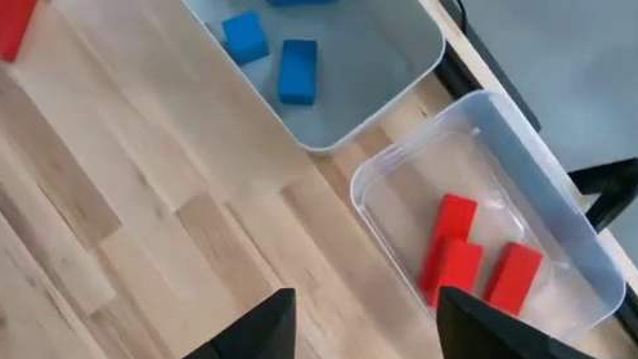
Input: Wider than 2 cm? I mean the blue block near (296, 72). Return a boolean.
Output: True
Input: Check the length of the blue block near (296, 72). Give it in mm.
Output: 55
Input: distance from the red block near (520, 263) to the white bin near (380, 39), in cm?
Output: 24.0
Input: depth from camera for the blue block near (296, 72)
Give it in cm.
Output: 36.7
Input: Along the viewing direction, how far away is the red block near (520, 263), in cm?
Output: 37.1
